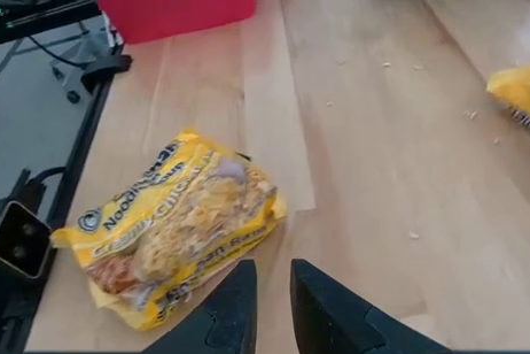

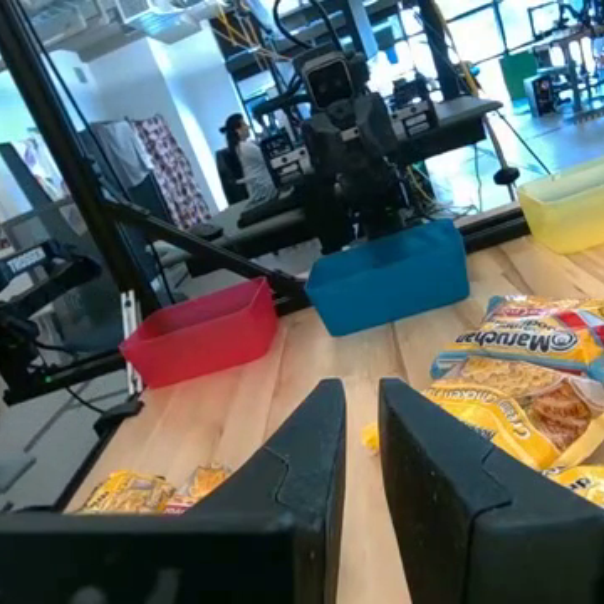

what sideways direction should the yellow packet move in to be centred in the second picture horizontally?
Left
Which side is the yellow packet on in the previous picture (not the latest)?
Left
